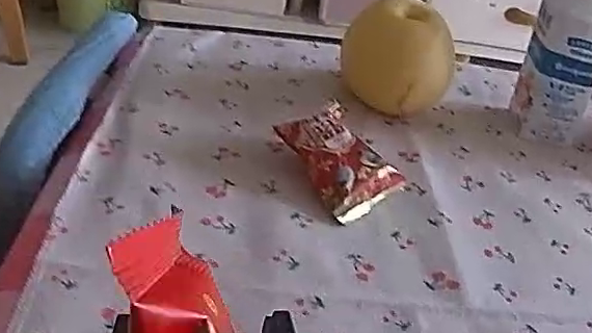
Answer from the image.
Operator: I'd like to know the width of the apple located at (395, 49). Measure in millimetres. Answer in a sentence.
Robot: The width of the apple located at (395, 49) is 77 mm.
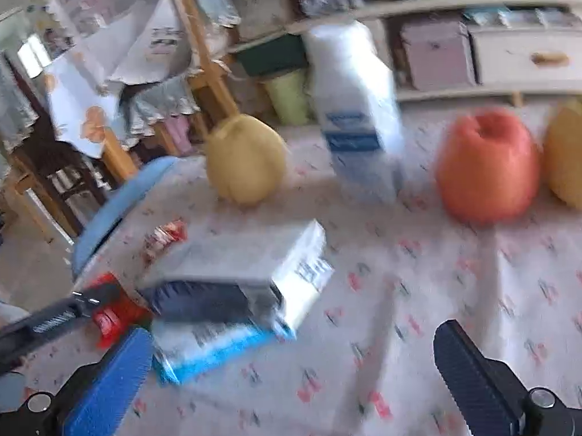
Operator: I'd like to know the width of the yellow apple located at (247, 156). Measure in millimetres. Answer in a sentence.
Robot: The width of the yellow apple located at (247, 156) is 76 mm.
